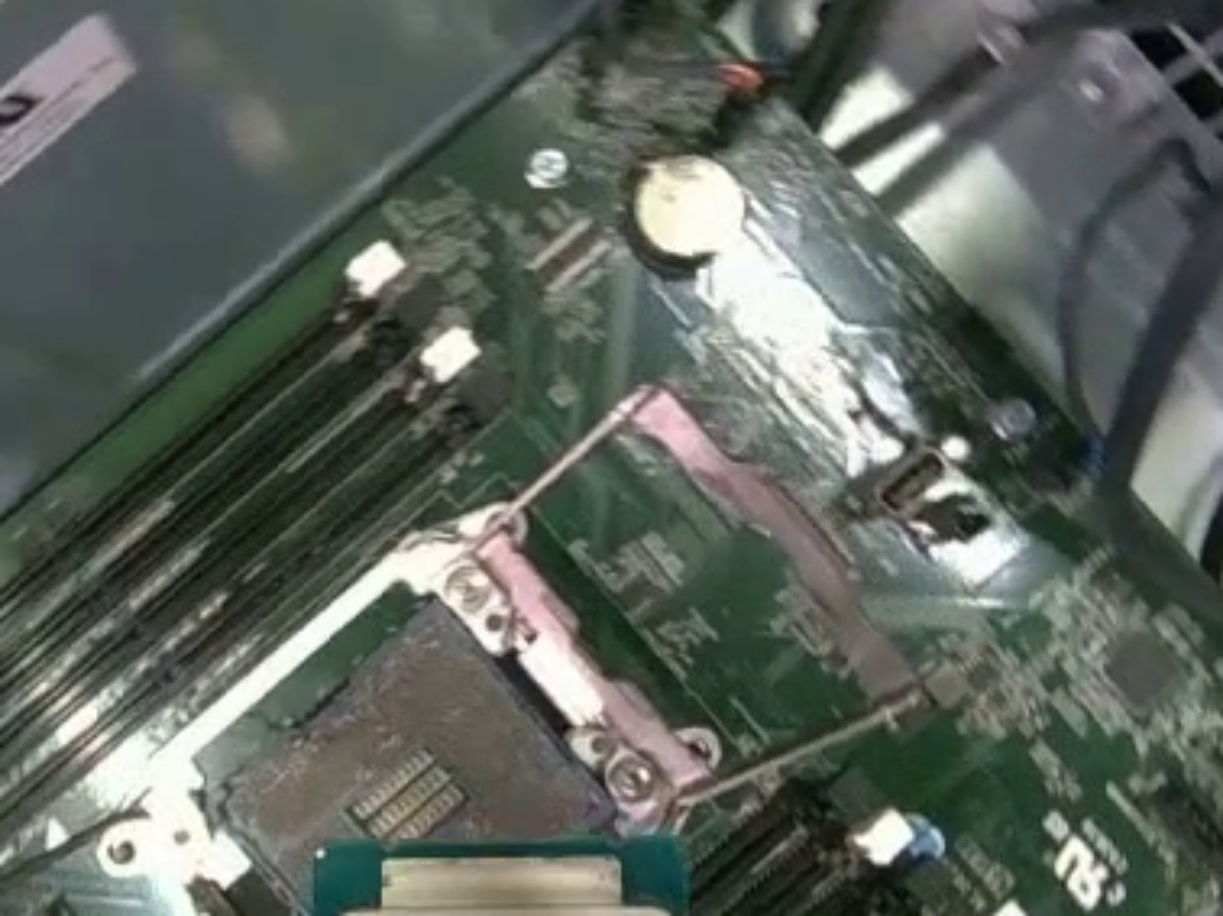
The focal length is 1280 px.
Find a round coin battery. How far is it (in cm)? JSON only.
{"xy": [690, 208], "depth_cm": 24.2}
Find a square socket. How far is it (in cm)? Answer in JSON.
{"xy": [418, 775], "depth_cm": 24.0}
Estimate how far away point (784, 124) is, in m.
0.249
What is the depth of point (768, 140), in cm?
24.9
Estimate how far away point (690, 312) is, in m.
0.247
